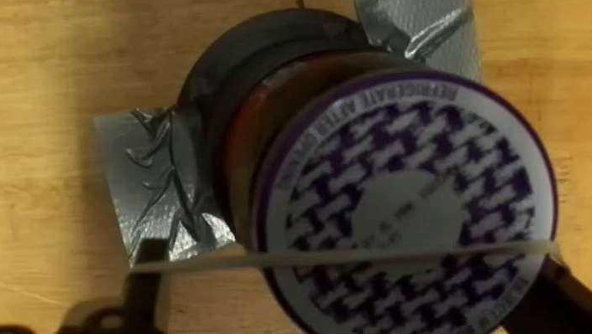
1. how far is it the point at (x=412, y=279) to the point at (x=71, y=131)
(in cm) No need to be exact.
16 cm.
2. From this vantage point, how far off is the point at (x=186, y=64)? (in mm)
249 mm.
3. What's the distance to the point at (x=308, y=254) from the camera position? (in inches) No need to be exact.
5 in.
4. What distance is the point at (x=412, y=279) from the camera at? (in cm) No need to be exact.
14 cm.
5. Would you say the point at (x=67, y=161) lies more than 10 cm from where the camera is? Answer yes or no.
Yes.
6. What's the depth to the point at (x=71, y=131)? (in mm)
246 mm.
